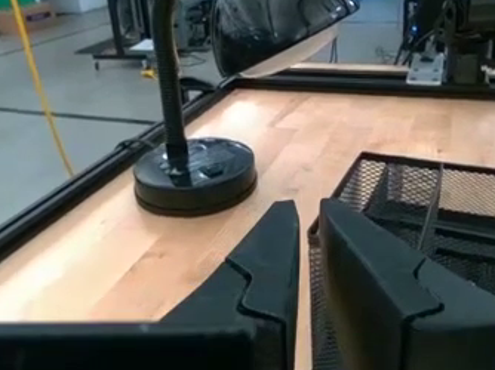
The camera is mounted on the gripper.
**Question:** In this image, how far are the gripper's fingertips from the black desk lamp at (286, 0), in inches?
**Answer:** The distance separating the black desk lamp at (286, 0) from the fingertips is 10.1 inches.

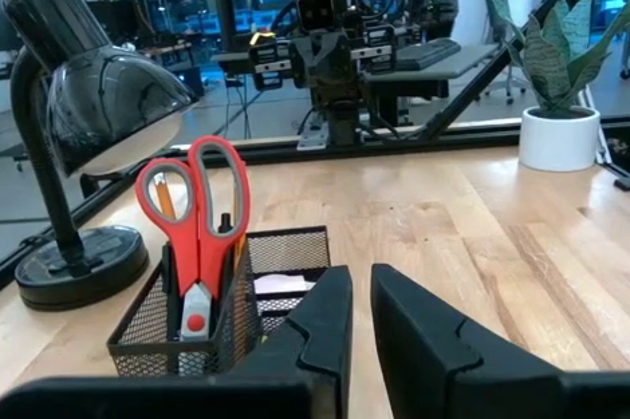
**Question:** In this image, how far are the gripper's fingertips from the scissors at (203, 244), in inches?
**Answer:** The distance separating the scissors at (203, 244) from the fingertips is 6.8 inches.

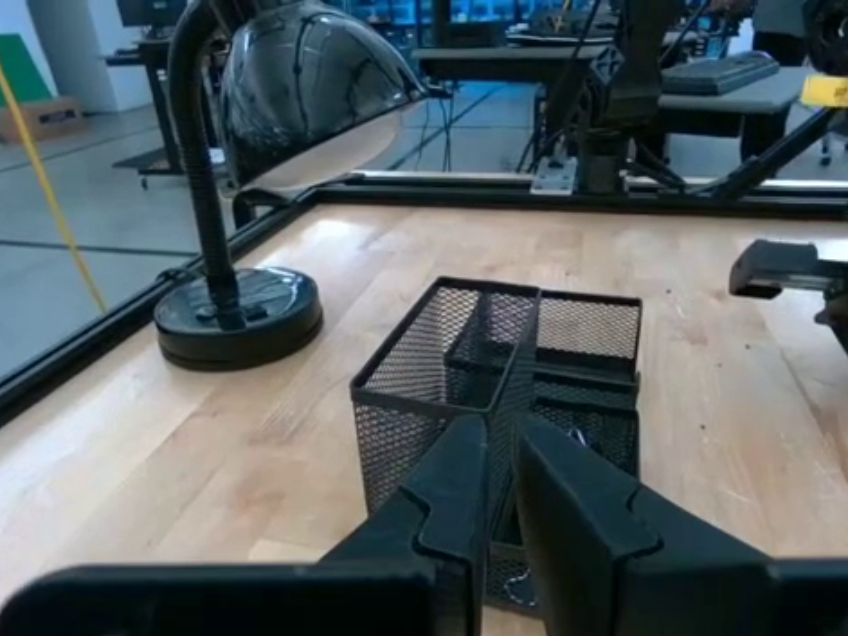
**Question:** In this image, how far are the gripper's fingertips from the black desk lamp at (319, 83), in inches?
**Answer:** The distance separating the black desk lamp at (319, 83) from the fingertips is 10.3 inches.

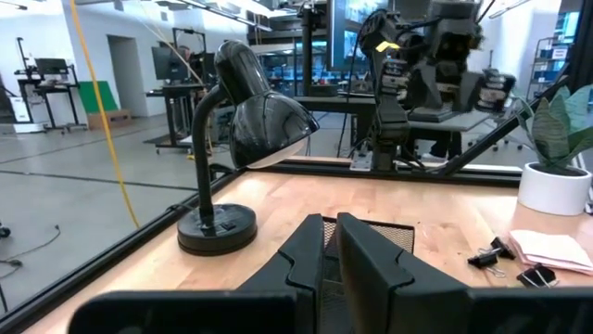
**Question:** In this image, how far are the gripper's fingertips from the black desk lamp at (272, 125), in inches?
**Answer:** The distance separating the black desk lamp at (272, 125) from the fingertips is 10.3 inches.

